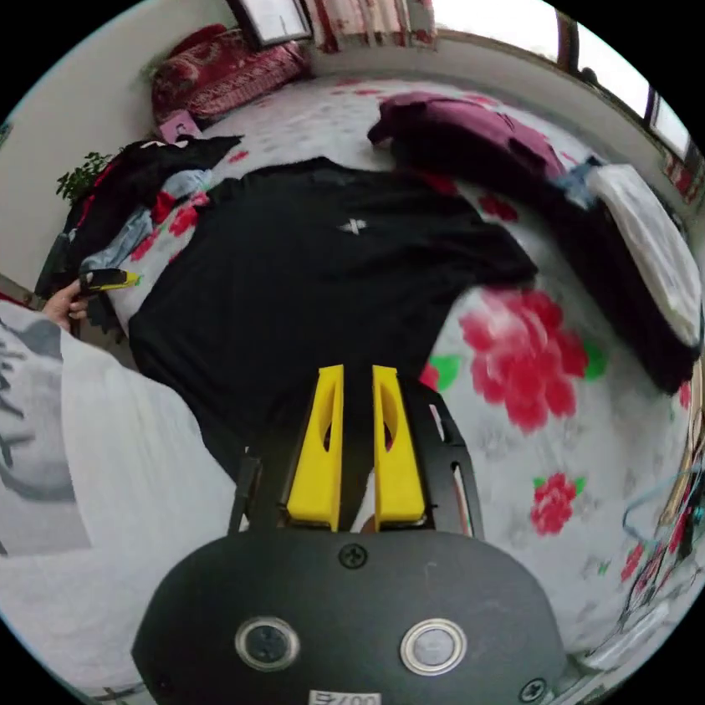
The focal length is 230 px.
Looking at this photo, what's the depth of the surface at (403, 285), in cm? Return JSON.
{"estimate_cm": 38.1}
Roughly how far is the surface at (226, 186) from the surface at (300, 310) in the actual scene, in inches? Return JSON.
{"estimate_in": 23.5}
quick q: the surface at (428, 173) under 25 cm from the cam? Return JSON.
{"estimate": false}
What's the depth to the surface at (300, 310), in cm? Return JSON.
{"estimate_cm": 38.4}
